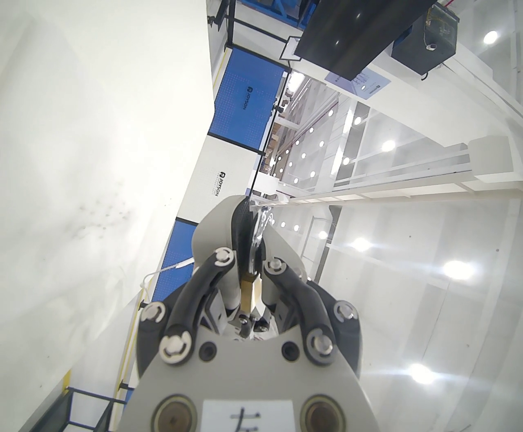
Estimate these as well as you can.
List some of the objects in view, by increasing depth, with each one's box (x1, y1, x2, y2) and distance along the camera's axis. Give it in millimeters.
black monitor: [295, 0, 435, 80]; 1821 mm
black box: [391, 3, 459, 75]; 1897 mm
blue partition panel: [209, 48, 284, 150]; 2979 mm
blue partition panel: [152, 220, 196, 301]; 2998 mm
white partition panel: [178, 136, 257, 223]; 3007 mm

